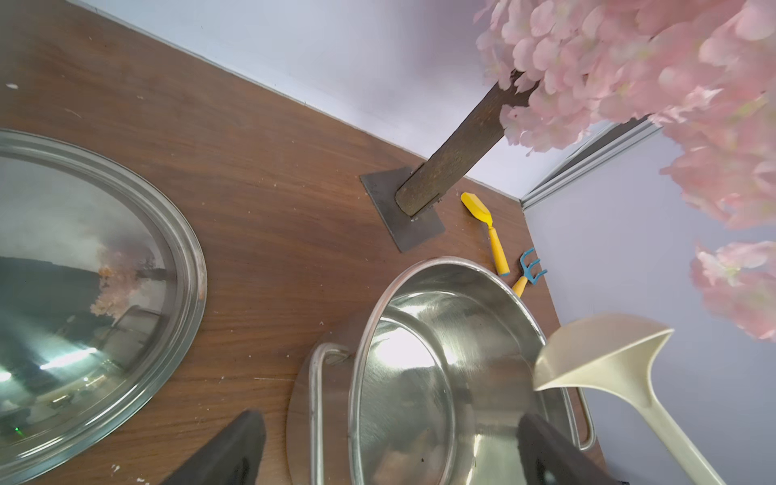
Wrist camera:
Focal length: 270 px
**Question:** Need the left-right offset of the metal base plate at pixel <413, 231> wrt the fingertips. I need it in meters.
**Answer:** 0.049m right

**Question:** how far r the fingers from the spoon at pixel <604, 357>
I need it in meters.
**Answer:** about 0.180m

**Question:** How much more must the gripper move forward for its fingers to be level with the metal base plate at pixel <413, 231> in meters?
**Answer:** about 0.407m

